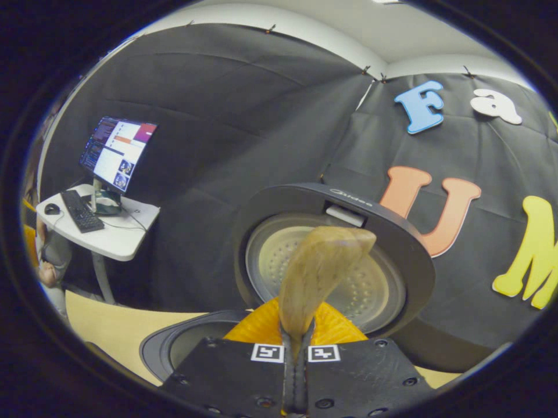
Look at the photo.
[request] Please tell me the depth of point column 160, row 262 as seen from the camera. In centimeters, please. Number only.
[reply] 88.8
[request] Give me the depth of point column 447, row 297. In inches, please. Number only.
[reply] 11.0
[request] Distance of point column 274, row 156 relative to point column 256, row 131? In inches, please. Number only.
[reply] 8.8
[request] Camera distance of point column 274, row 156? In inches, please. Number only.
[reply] 31.8
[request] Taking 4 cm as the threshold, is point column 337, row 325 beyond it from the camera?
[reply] yes
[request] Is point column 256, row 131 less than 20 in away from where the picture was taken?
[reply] no
